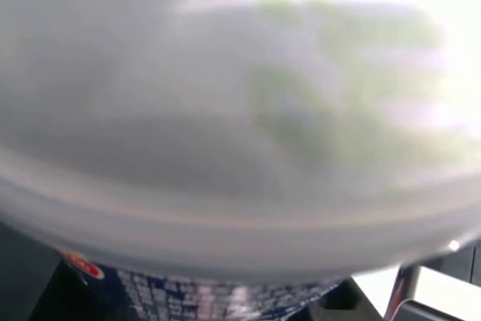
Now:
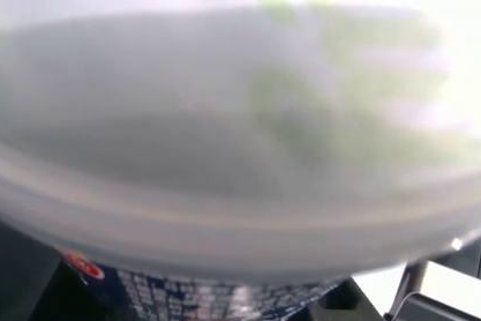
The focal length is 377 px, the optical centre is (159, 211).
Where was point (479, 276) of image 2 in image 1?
[471, 281]
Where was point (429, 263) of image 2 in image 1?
[422, 269]
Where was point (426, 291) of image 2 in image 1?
[419, 298]
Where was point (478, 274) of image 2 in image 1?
[470, 279]
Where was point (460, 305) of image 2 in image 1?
[455, 311]
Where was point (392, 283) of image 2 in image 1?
[387, 290]
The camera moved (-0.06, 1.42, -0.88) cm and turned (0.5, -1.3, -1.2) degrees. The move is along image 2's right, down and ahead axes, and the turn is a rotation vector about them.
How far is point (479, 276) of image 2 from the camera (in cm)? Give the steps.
Match in image 1: (471, 281)
Lens distortion: too large to triangulate
Estimated depth ≈ 35.4 cm
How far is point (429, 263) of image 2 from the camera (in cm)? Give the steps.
Match in image 1: (422, 269)
Lens distortion: small
Without the rotation = (422, 269) rotated by (-0.5, 1.3, 1.2) degrees = (434, 279)
Shift in y = 279 - 263 = 16 px
Pixels from centre = 279 - 211 = 68 px
Depth = (focal length * move down - pixels from centre * move ahead) / shift = (377 * 1.42 - 68 * (-0.88)) / 16 = (535.34 - (-59.84)) / 16 = 595.18 / 16 = 37.2 cm
